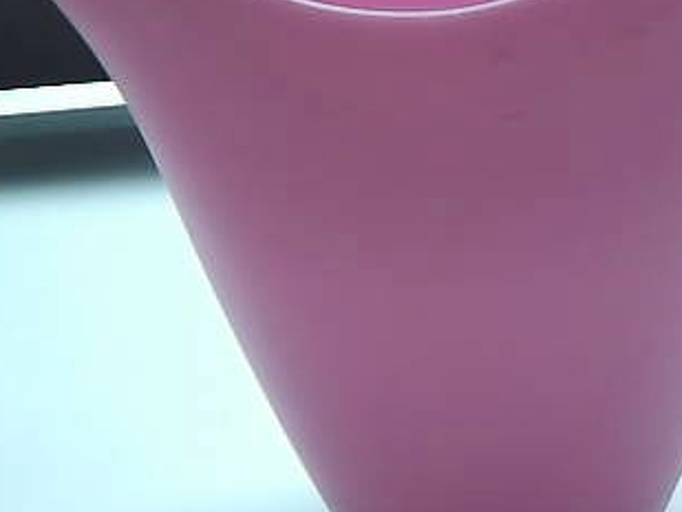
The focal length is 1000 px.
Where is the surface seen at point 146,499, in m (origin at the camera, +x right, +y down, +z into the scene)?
(-0.065, 0.081, 0.340)

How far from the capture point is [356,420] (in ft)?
0.746

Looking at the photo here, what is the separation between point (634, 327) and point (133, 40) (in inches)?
4.44

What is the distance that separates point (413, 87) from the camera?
16.6 centimetres

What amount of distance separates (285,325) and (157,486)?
0.499 ft

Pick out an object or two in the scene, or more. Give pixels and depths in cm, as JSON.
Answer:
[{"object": "pink watering can", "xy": [499, 307], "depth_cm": 19.6}]

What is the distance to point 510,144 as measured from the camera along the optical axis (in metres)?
0.171

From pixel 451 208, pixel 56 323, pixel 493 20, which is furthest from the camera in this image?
pixel 56 323

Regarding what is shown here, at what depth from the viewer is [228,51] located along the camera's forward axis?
0.171 meters

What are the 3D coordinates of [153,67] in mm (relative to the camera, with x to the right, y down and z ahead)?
(-35, -35, 183)

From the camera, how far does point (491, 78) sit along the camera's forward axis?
163 mm

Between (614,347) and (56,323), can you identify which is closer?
(614,347)

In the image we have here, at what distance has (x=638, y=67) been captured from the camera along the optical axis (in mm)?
164

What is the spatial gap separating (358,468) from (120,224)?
30.5 centimetres

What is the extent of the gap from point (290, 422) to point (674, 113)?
0.121 metres

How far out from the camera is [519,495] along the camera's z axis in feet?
0.767

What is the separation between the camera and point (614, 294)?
195 mm

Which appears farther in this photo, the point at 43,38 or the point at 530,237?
the point at 43,38
